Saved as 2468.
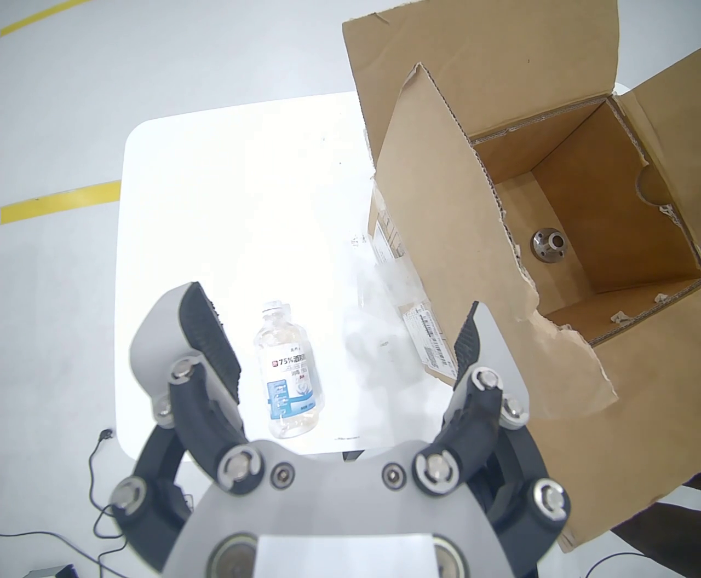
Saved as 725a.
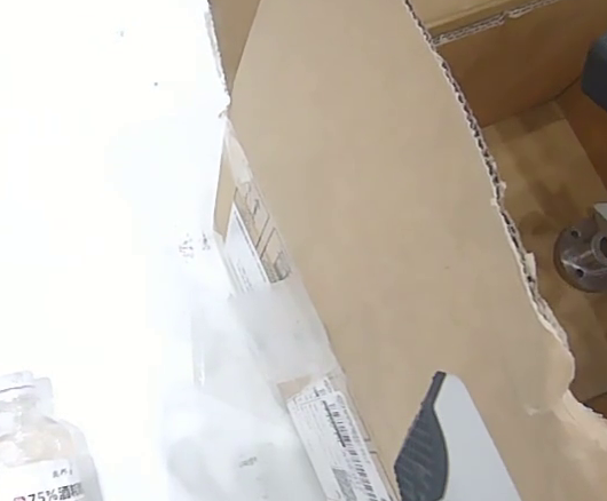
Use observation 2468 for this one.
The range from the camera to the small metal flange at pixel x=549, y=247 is 39.9 centimetres.
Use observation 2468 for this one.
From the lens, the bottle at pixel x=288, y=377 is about 33.5 centimetres away.
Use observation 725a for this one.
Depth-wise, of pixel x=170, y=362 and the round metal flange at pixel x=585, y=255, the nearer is pixel x=170, y=362.
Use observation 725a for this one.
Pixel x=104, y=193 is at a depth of 42.5 centimetres.
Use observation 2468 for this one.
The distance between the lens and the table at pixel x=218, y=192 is 44.6 centimetres.
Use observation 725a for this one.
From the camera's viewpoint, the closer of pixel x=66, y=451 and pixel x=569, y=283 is pixel x=66, y=451.
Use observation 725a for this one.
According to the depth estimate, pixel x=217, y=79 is 47.5 centimetres from the camera.
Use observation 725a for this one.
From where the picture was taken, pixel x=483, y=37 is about 35.2 centimetres away.
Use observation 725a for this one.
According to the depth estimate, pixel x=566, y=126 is 52.6 centimetres from the camera.
